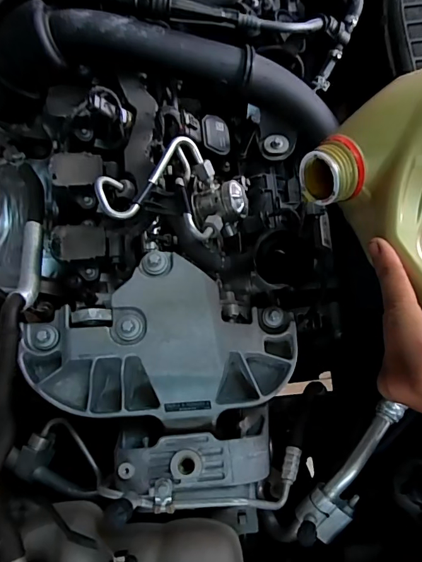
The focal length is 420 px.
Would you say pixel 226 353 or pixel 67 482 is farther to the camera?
pixel 67 482

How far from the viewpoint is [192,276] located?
0.43m

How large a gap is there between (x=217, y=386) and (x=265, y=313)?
102mm

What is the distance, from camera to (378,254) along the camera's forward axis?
26.6 centimetres

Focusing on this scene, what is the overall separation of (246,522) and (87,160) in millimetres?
428

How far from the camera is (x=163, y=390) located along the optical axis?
1.357 feet

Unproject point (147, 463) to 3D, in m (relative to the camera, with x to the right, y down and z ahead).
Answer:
(-0.062, 0.179, 0.395)

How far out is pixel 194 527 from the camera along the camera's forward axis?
0.37 meters

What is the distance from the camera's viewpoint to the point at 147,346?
41.3cm

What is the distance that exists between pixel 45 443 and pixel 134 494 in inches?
5.88

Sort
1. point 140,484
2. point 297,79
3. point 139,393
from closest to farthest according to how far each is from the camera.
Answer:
point 140,484, point 139,393, point 297,79

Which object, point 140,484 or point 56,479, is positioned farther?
point 56,479

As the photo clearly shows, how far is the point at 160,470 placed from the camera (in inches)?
15.40

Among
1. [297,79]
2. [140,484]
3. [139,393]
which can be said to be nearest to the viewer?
[140,484]

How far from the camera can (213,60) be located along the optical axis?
49.2cm

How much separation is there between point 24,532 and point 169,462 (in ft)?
0.45

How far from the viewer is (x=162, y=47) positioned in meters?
0.48

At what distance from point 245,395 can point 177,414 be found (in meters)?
0.08

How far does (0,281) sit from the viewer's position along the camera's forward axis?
53.5 centimetres

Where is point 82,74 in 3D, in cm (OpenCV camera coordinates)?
(-15.0, -24.1, 55.1)

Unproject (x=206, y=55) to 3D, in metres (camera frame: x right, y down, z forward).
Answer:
(-0.002, -0.240, 0.491)
